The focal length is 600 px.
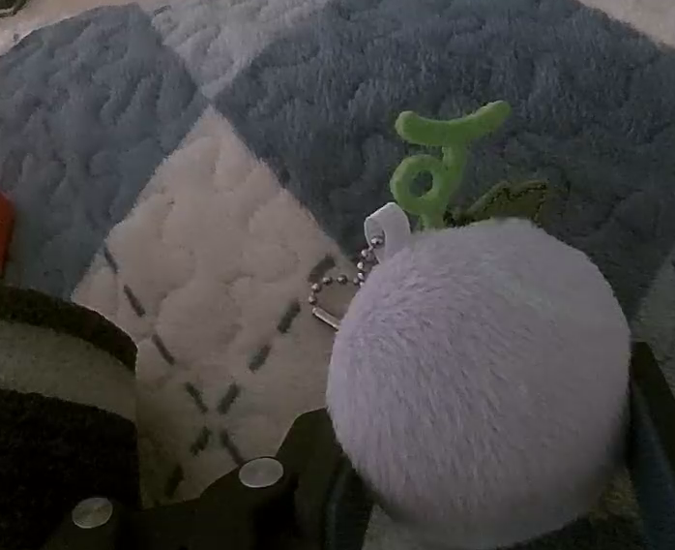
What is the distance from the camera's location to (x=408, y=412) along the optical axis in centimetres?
8.7

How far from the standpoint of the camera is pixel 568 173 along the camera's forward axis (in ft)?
0.493

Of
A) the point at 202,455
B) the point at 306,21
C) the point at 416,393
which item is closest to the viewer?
the point at 416,393

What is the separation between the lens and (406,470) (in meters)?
0.087

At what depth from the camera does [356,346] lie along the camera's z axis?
95 millimetres

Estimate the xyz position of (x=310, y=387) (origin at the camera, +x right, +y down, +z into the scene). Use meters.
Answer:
(-0.008, 0.029, 0.153)

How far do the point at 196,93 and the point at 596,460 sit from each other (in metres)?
0.178

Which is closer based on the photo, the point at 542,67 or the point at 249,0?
the point at 542,67

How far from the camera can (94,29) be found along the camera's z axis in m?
0.243

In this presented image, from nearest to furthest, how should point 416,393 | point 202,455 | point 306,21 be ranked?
point 416,393 → point 202,455 → point 306,21

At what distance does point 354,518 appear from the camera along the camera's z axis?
8.6cm

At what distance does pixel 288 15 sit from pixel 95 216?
10.1cm

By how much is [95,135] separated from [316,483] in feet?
0.582

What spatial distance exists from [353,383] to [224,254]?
3.69 inches

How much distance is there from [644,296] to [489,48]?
0.093m

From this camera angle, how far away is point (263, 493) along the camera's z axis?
3.19 inches

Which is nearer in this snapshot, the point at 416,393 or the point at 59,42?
the point at 416,393

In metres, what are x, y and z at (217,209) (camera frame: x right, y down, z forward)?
(-0.038, -0.019, 0.184)

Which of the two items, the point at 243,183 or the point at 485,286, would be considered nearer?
the point at 485,286

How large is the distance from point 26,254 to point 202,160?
0.078 meters

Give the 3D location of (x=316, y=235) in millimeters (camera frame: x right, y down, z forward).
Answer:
(-6, -11, 169)

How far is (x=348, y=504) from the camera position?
8.5cm

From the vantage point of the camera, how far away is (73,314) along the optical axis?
0.420 feet
